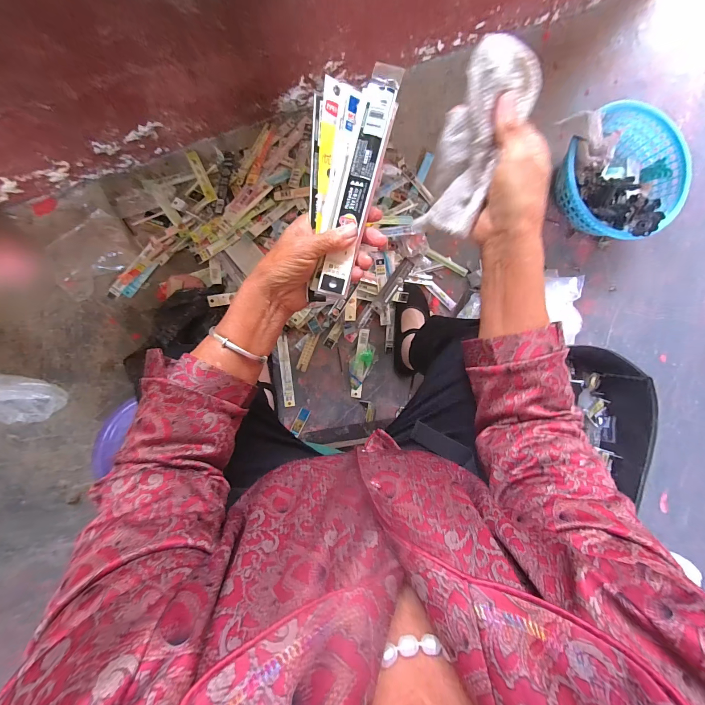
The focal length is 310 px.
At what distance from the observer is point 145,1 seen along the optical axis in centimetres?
46.6

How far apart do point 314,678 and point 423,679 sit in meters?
0.054

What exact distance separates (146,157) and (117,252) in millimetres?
243

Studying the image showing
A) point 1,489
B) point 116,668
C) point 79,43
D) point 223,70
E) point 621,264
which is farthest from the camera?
point 621,264

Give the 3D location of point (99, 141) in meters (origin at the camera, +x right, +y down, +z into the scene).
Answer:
(-0.544, -0.454, 0.660)

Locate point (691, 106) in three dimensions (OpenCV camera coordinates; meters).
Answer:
(1.010, -0.731, 0.913)

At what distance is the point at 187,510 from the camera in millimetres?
238

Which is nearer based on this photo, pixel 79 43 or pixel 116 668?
pixel 116 668

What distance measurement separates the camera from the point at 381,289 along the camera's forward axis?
76.4 centimetres

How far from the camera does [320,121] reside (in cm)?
27.1

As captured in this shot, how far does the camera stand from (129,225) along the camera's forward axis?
0.746 m

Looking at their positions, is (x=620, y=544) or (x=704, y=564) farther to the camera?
(x=704, y=564)

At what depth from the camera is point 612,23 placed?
0.876 metres

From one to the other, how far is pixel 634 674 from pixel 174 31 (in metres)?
0.861

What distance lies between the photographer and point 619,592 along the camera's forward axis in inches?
5.71

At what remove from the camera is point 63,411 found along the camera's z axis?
2.338ft

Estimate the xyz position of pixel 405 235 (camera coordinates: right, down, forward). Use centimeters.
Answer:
(13.4, -29.5, 77.7)

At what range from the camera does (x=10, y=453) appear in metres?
0.715

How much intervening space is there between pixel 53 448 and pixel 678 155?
1.682 metres

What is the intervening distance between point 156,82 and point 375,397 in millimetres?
796

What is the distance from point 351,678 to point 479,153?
1.160ft

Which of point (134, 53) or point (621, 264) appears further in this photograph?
point (621, 264)

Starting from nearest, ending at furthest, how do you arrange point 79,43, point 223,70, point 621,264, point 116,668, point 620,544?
point 116,668, point 620,544, point 79,43, point 223,70, point 621,264
